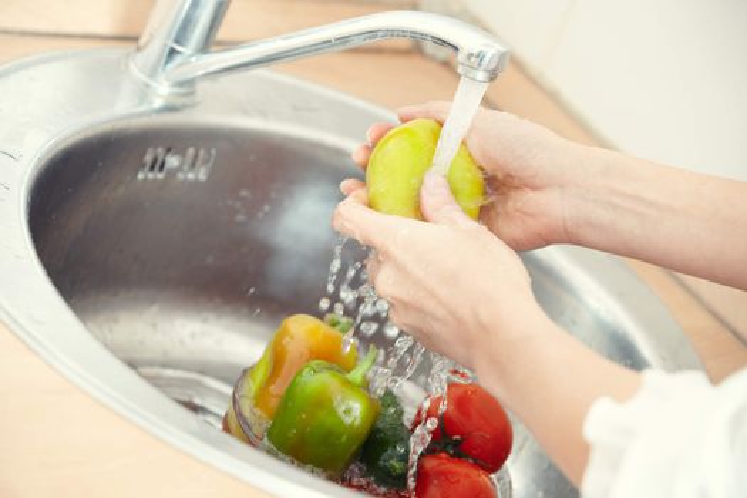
| depth reading for the green apple | 99.7 centimeters. |
| Euclidean the green apple at pixel (411, 168)–the green bell pepper at pixel (325, 414) | 17.7 centimeters. |
| the green bell pepper at pixel (325, 414) depth from viewpoint | 104.2 centimeters. |
| the faucet spout at pixel (332, 39) to the red tomato at pixel (473, 426) dist | 28.5 centimeters. |
| distance from camera to the red tomato at pixel (473, 426) | 109.2 centimeters. |
| nearer the camera, point (36, 417) or the faucet spout | Point (36, 417). |
